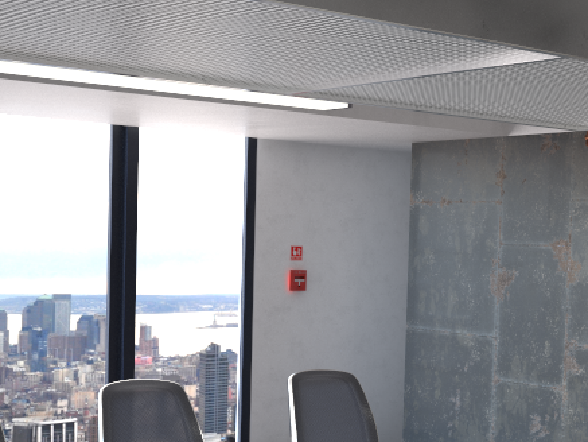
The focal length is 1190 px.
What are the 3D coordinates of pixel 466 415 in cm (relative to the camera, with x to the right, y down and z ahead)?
(126, 143, 864)

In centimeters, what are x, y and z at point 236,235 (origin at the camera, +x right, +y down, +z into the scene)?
(-45, 11, 933)

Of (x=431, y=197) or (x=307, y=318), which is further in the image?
(x=307, y=318)

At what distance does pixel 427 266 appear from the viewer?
904 cm

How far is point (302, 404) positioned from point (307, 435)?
0.14 meters

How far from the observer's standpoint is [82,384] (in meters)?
8.61

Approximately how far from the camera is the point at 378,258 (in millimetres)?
10172

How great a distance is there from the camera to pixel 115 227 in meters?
8.76

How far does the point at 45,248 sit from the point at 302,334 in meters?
2.31

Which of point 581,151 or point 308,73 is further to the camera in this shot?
point 581,151

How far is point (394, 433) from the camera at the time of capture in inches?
405

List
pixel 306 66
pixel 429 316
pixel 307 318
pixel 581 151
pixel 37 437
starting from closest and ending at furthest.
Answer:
pixel 306 66
pixel 581 151
pixel 37 437
pixel 429 316
pixel 307 318

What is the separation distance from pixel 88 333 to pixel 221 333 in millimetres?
1110

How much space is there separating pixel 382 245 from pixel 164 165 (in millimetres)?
2209

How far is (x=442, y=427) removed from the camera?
348 inches

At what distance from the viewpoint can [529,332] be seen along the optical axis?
322 inches

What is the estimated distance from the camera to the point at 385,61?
3.69 metres

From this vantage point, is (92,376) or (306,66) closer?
(306,66)

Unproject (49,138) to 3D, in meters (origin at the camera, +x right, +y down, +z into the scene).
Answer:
(-1.71, -0.57, 8.47)

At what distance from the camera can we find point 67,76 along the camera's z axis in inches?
210

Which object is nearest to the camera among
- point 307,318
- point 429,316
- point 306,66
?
point 306,66

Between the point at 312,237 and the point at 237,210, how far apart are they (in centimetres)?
75

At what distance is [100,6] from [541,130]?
18.5 feet
